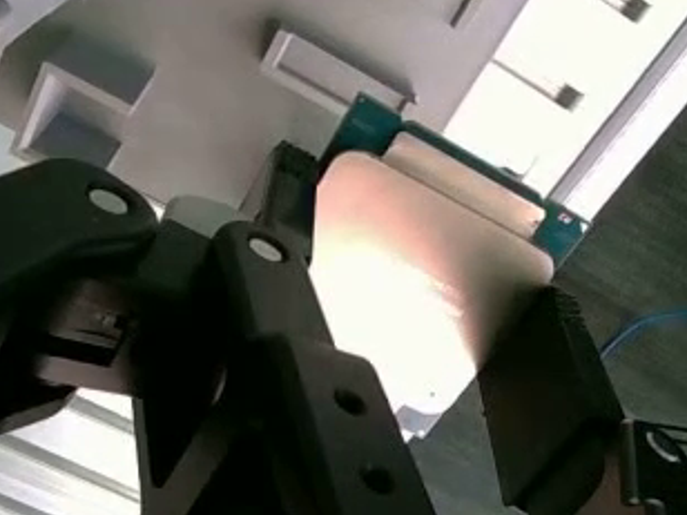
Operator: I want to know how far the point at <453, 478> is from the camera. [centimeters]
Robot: about 150.7 centimeters
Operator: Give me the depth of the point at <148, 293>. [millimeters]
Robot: about 105 millimeters
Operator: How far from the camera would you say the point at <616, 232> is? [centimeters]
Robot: about 129.7 centimeters
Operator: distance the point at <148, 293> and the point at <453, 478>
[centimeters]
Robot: about 146.8 centimeters
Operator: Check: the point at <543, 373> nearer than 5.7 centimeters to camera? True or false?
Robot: false
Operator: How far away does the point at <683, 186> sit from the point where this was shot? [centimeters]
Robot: about 126.2 centimeters
